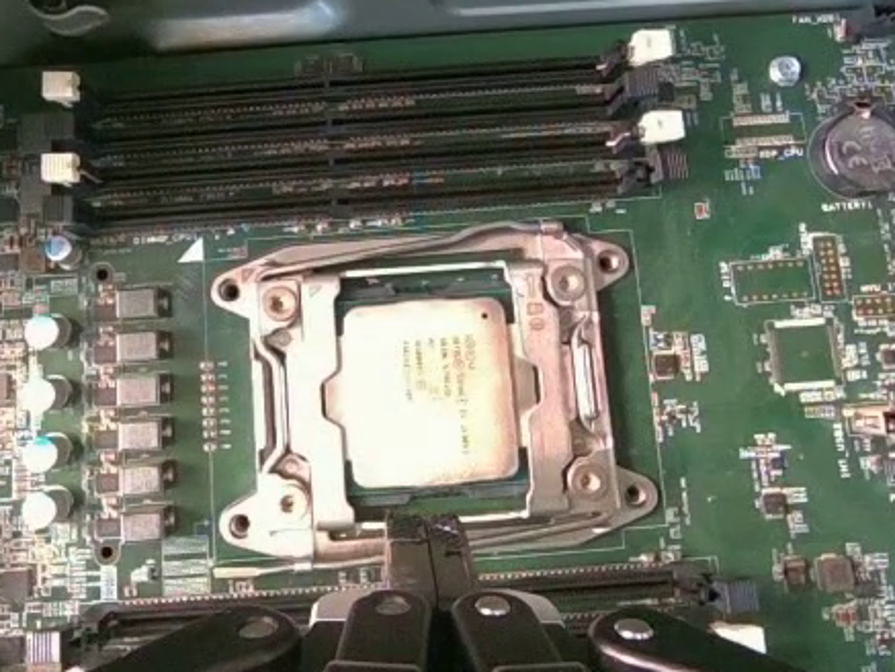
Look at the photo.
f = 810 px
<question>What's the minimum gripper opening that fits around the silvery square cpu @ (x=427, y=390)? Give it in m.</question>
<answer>~0.041 m</answer>
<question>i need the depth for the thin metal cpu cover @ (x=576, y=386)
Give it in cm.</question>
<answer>~19.1 cm</answer>
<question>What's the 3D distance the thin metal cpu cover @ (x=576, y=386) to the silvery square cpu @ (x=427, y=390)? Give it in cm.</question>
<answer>~3.5 cm</answer>
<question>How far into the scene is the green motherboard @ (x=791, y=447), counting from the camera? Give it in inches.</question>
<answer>~7.6 in</answer>
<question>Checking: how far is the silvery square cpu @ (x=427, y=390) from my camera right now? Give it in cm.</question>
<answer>~18.9 cm</answer>
